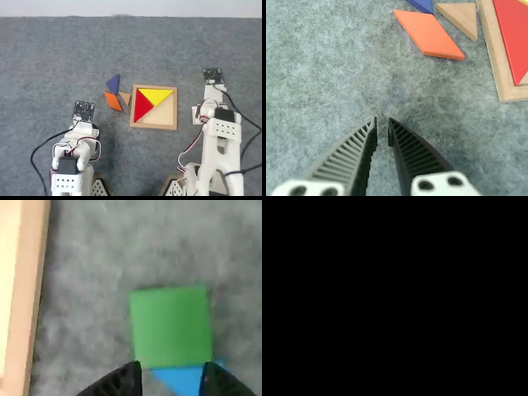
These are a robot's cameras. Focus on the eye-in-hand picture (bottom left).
Estimate the green square seen at (171, 326)'s real width, not how big it looks in the image. Measure in mm.
=> Around 36 millimetres across.
Camera-to-green square seen at (171, 326) range? Measure in mm.
=> It's roughly 168 millimetres from the lens.
Let me know the depth of the tray seen at (28, 283). Measure in mm.
=> Looks like 163 millimetres.
The tray seen at (28, 283) from the green square seen at (171, 326), distance? Measure in mm.
=> I'd say 66 millimetres.
